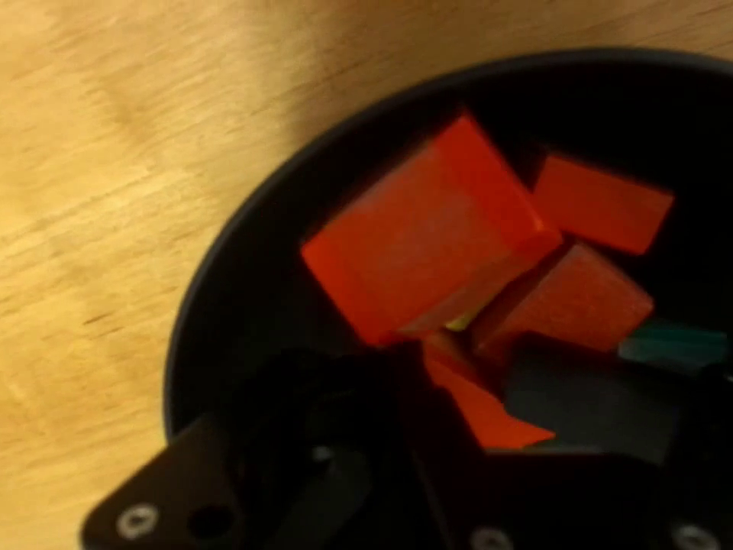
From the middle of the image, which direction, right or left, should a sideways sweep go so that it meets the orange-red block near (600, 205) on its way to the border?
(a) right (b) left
(a)

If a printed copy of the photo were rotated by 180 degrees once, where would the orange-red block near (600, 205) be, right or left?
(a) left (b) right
(a)

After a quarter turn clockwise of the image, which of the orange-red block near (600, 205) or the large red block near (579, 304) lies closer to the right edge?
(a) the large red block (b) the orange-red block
(b)

